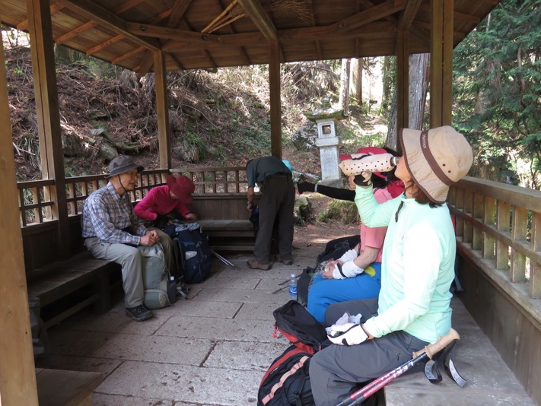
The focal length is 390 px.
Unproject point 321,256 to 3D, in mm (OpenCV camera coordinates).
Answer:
(470, 492, 3564)

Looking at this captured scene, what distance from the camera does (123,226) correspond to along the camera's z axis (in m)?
3.86

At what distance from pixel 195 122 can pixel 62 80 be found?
3.85 metres

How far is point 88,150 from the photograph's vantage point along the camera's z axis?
9.21 meters

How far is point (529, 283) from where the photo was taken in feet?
5.21

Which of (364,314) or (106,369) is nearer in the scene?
(364,314)

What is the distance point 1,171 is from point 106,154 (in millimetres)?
9064

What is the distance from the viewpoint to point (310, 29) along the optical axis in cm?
538

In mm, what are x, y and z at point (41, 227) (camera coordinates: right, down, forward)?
(-2108, 227, 3616)

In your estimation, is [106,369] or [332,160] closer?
[106,369]

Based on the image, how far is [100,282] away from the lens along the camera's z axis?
3654mm

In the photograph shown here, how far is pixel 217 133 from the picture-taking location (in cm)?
1307

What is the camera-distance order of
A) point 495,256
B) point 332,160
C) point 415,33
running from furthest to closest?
1. point 332,160
2. point 415,33
3. point 495,256

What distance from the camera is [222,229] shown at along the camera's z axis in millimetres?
5526

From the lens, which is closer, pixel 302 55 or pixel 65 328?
pixel 65 328

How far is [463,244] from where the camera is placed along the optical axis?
2.45 metres

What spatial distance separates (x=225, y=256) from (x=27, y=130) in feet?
20.1

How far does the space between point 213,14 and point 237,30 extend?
19.5 inches

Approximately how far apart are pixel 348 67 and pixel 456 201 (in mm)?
15591

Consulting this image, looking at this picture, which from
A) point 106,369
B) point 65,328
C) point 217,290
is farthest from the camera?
point 217,290

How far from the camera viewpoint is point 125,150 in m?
10.1

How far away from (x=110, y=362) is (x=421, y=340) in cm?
221

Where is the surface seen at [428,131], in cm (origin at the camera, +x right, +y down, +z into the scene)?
(68, -31, 166)
